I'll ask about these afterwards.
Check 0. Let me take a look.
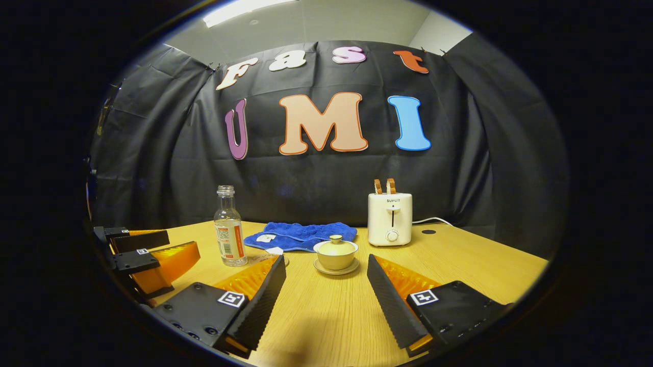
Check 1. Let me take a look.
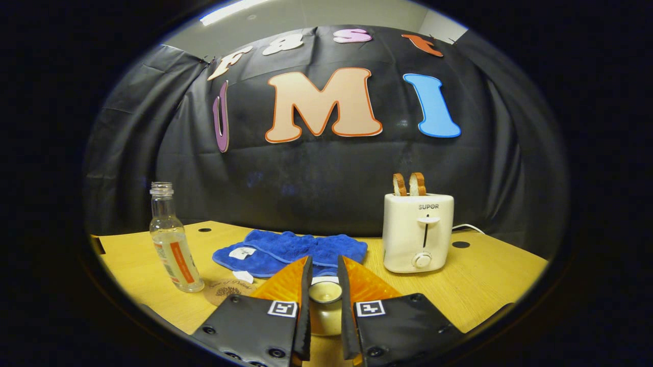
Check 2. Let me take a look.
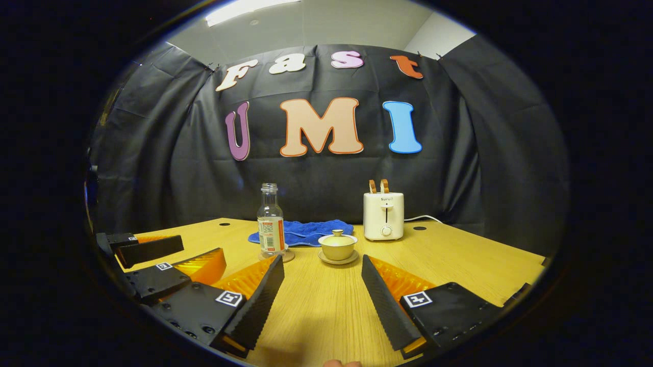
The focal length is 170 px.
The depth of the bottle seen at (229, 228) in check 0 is 29.0 centimetres.
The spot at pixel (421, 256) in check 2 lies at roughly 33.6 centimetres from the camera.
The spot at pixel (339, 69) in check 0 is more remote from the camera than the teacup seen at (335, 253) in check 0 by 37.0 centimetres.
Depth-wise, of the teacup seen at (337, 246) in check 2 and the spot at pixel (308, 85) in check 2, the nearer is the teacup seen at (337, 246) in check 2.
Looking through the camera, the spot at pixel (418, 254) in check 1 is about 23.9 centimetres away.
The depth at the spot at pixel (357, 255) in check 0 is 39.4 centimetres.
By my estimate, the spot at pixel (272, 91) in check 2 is 70.9 centimetres from the camera.
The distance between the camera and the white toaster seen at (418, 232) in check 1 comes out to 24.4 centimetres.
